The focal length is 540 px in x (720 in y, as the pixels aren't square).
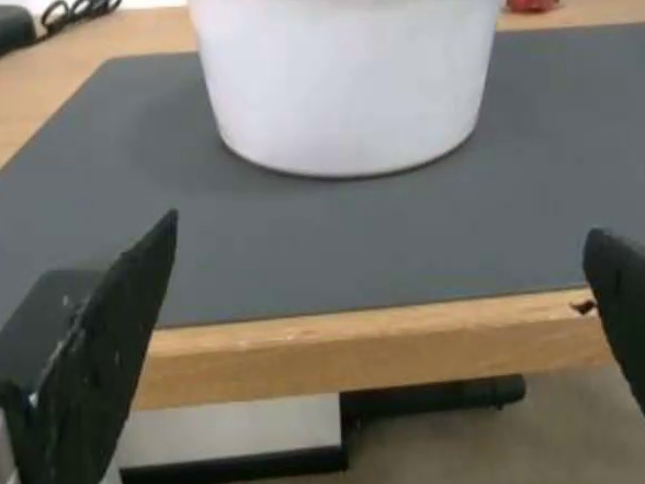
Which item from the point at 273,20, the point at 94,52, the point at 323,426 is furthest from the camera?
the point at 323,426

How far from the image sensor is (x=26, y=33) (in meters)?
0.66

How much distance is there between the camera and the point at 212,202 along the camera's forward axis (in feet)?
1.03

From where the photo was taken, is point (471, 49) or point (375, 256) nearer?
point (375, 256)

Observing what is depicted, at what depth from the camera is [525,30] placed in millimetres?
580

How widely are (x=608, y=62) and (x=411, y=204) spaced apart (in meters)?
0.30

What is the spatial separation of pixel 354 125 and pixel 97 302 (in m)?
0.23

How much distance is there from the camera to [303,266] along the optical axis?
26.2cm

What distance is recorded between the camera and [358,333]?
229 mm

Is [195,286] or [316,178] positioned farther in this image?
[316,178]

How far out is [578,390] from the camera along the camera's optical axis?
131.2 cm

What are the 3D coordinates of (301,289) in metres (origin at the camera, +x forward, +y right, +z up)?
(0.249, -0.010, -0.016)

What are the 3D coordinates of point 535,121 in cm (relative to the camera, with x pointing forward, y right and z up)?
(38.2, 15.4, 6.6)

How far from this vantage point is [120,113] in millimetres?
438

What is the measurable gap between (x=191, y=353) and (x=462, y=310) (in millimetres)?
119

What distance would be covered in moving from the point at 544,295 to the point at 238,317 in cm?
13.7

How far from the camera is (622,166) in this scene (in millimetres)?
323

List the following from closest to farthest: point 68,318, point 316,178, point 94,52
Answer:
point 68,318 → point 316,178 → point 94,52

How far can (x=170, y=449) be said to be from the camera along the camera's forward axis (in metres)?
1.16

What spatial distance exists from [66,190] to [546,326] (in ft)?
0.93

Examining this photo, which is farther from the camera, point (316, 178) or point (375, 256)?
point (316, 178)

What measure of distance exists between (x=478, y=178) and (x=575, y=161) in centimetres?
6.5

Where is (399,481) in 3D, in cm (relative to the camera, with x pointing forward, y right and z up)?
(114.5, 16.6, -38.7)
